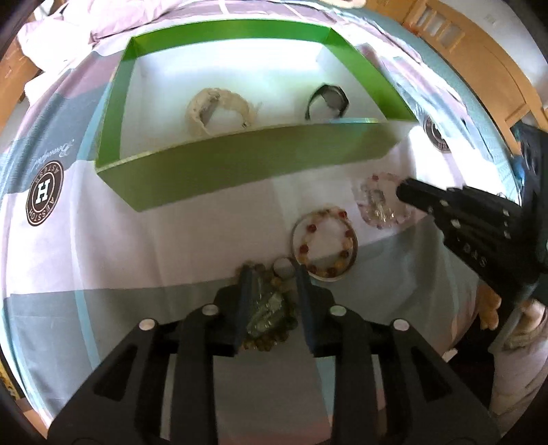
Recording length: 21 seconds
- farther from camera: the spot at (219, 109) than the spot at (102, 239)?
- Yes
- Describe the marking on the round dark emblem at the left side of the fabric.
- It has a pale letter H in the middle, with a ring around it.
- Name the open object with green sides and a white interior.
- It is an open box.
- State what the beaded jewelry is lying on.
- The beaded jewelry is lying on a bedsheet with pale and grey areas.
- how about the green box at (239, 164), is it farther than 70 mm from the camera
- Yes
- Guess how far the surface at (101, 216) is from the lens. A rough figure will do.
- Its depth is about 141 mm.
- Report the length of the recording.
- 21 seconds
- Are the camera and the spot at (329, 101) separated by more than 110 mm?
- Yes
